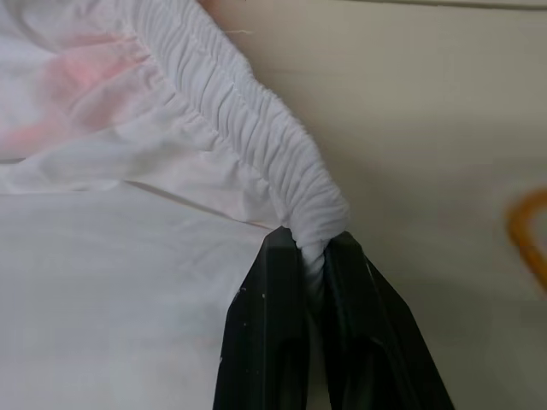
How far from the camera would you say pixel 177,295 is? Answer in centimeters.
about 9.4 centimeters
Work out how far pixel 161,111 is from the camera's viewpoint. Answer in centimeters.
about 10.7 centimeters
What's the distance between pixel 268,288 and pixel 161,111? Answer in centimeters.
about 7.1 centimeters
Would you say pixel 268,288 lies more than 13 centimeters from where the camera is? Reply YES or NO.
NO
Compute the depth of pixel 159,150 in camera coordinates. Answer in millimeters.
about 105 millimeters
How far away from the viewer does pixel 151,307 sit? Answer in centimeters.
about 9.4 centimeters
